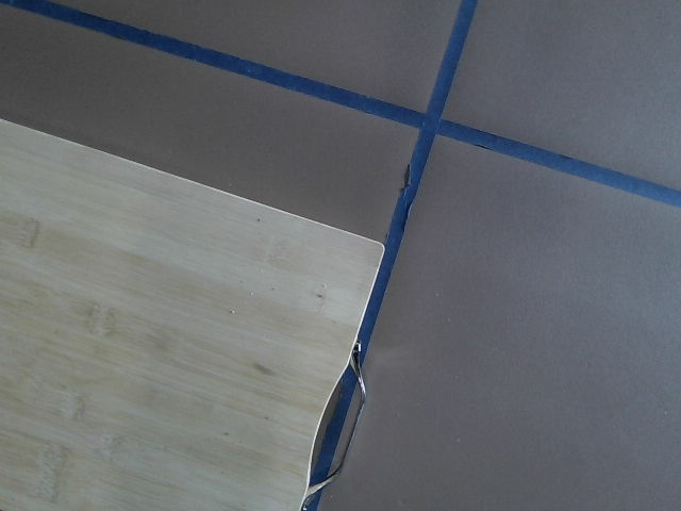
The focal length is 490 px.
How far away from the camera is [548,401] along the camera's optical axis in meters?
0.323

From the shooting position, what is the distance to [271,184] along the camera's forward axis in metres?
0.324

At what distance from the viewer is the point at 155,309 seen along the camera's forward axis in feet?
1.037

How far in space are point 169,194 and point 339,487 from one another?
22.2cm

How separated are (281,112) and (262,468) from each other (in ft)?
0.760

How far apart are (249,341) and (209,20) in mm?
212

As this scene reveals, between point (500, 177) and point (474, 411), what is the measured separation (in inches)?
6.08

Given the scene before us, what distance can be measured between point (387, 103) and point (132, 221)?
0.597 feet

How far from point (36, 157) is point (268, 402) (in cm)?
21.9

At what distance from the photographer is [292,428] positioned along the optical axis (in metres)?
0.316

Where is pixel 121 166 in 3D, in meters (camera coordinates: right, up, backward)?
(-0.142, 0.056, -0.317)

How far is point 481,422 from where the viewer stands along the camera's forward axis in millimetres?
324

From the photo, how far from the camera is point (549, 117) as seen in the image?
31.9 centimetres

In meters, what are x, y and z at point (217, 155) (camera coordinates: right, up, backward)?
(-0.082, 0.065, -0.324)

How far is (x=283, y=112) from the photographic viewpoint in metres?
0.323

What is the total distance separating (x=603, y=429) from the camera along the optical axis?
0.322 metres

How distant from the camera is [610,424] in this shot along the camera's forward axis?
1.058 ft

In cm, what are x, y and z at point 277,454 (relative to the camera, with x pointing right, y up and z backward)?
(-4.2, -12.9, -31.6)
